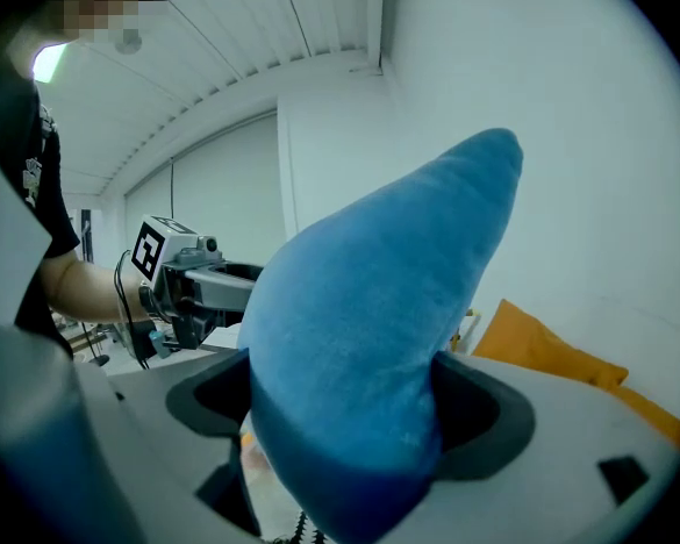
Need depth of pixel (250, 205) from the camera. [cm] Roughly 155.6 cm.
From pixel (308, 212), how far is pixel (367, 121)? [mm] 884 mm
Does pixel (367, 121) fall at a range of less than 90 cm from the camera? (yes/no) No.
